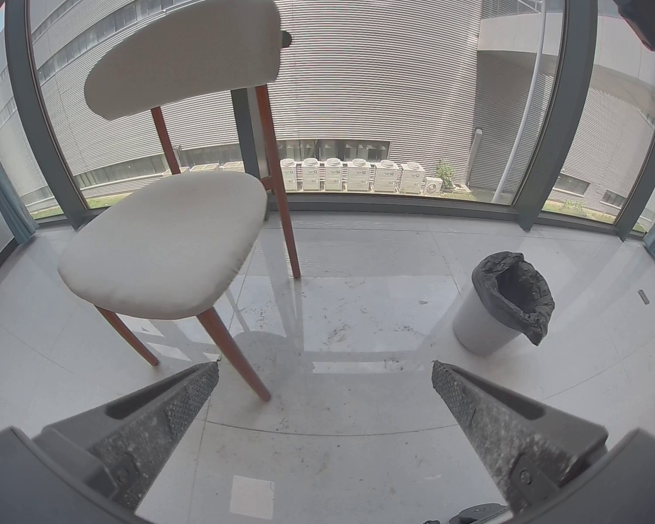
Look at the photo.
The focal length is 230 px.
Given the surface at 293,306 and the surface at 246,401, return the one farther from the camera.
Farther: the surface at 293,306
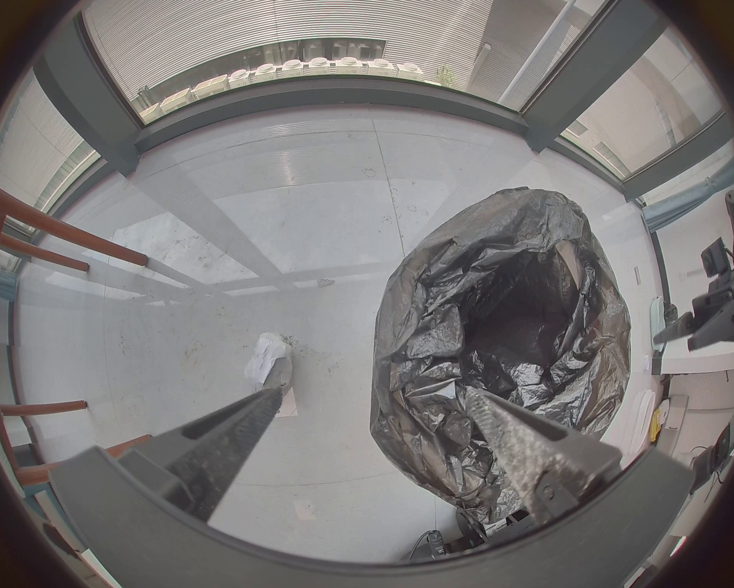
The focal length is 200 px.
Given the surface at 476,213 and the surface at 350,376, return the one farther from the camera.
Farther: the surface at 350,376
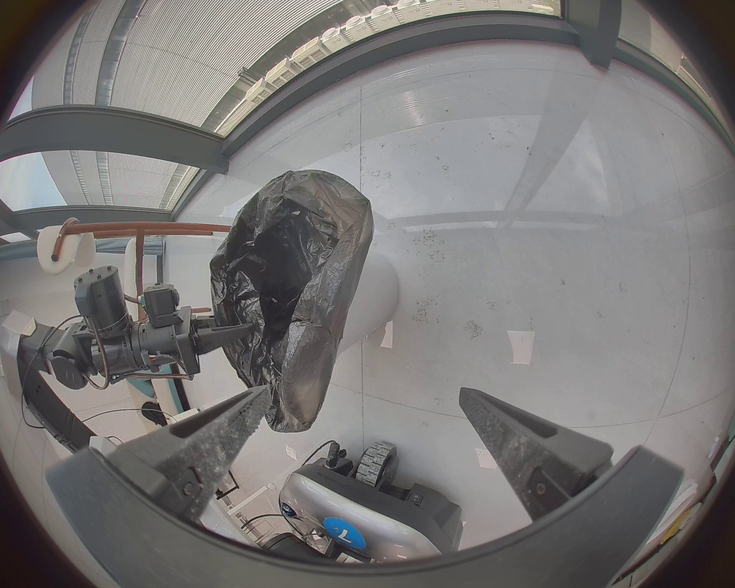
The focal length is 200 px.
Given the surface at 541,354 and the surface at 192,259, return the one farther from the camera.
Farther: the surface at 192,259
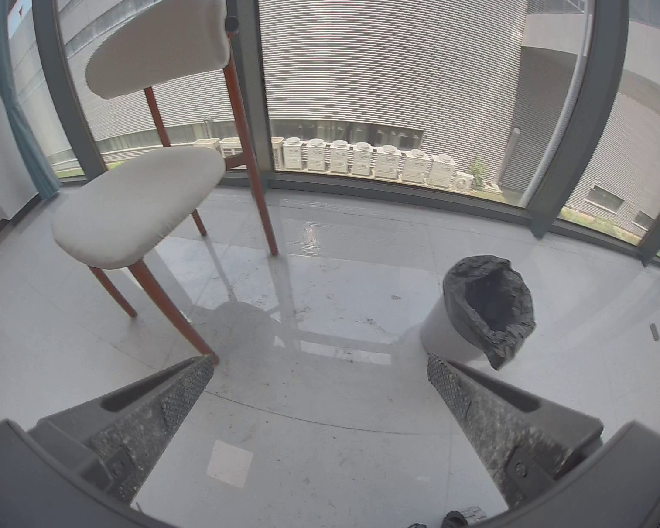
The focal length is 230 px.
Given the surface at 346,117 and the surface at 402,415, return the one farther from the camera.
Farther: the surface at 346,117
